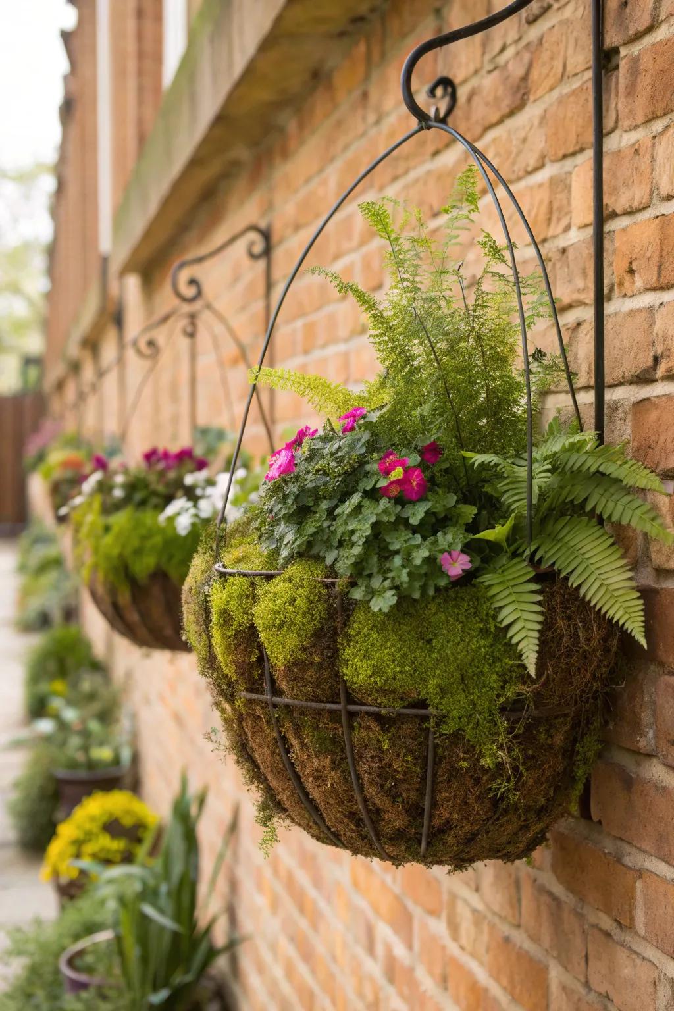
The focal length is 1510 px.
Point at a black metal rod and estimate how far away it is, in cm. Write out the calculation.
Pixel: (288, 761)
Edge pixels: (262, 650), (341, 848)
Span in the image = √((341 - 262)² + (848 - 650)²) = 213 px
Physical span ≈ 20.8 cm
Distance from the camera = focal length · physical span / span in the image = 1510 · 20.8 / 213 = 147.5 cm
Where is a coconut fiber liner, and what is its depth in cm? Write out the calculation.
Pixel: (404, 746)
Edge pixels: (228, 743), (580, 746)
Span in the image = √((580 - 228)² + (746 - 743)²) = 352 px
Physical span ≈ 33.0 cm
Distance from the camera = focal length · physical span / span in the image = 1510 · 33.0 / 352 = 141.6 cm
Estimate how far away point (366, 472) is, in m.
1.431
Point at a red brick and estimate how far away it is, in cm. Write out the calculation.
Pixel: (594, 875)
Edge pixels: (551, 837), (634, 911)
Span in the image = √((634 - 551)² + (911 - 837)²) = 111 px
Physical span ≈ 11.3 cm
Distance from the camera = focal length · physical span / span in the image = 1510 · 11.3 / 111 = 153.7 cm
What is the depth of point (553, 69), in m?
1.601
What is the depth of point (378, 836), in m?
1.443
